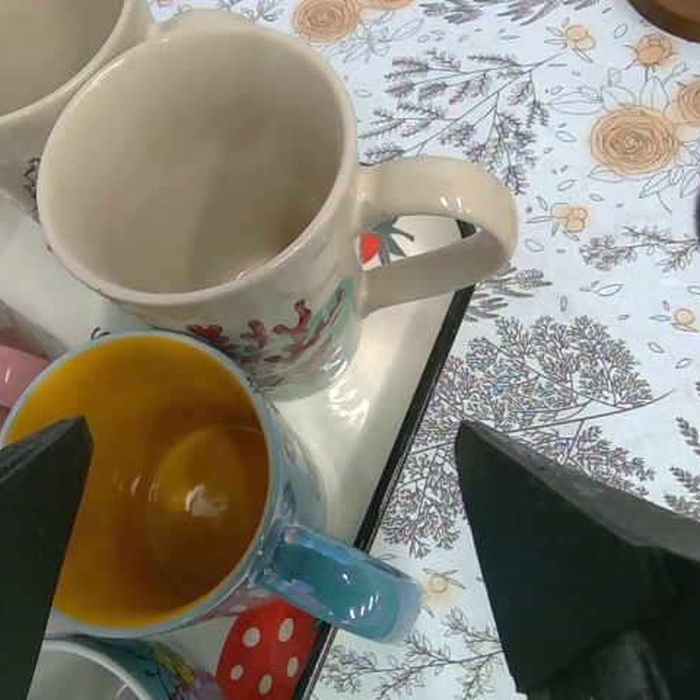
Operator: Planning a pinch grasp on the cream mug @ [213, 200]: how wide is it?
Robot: Around 0.077 m
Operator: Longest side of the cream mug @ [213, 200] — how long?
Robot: Around 0.129 m
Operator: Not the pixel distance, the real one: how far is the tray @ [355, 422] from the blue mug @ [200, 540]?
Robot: Around 0.084 m
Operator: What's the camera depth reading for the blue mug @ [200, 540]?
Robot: Around 0.269 m
